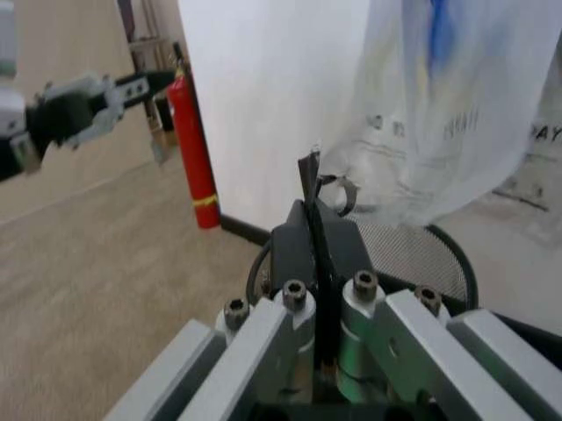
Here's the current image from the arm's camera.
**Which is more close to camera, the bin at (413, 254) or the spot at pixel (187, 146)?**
the bin at (413, 254)

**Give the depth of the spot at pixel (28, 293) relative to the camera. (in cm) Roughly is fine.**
~98 centimetres

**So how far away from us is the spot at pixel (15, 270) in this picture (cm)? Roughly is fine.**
~114 centimetres

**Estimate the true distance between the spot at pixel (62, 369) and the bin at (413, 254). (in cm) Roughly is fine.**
~82 centimetres

